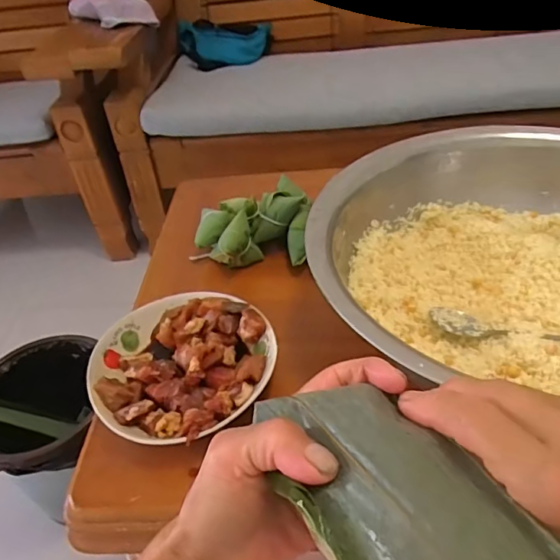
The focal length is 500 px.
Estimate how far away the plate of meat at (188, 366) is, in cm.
48.8
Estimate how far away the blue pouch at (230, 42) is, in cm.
145.6
